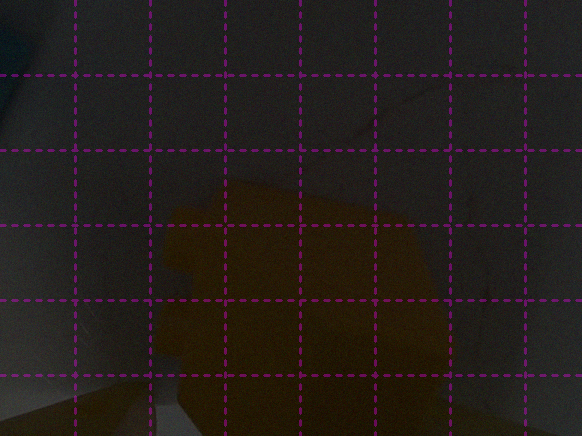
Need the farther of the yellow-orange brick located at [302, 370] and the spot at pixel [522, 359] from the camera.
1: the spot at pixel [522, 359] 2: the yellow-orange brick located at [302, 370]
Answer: 1
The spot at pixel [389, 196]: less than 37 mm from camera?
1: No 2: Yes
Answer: 1
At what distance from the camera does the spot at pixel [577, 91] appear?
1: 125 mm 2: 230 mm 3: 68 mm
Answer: 3
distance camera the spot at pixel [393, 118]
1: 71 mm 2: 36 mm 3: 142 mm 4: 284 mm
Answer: 1
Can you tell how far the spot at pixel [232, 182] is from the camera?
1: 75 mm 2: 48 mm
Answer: 1
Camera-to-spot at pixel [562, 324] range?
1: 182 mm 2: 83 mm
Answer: 2
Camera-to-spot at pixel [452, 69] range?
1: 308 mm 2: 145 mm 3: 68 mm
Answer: 3
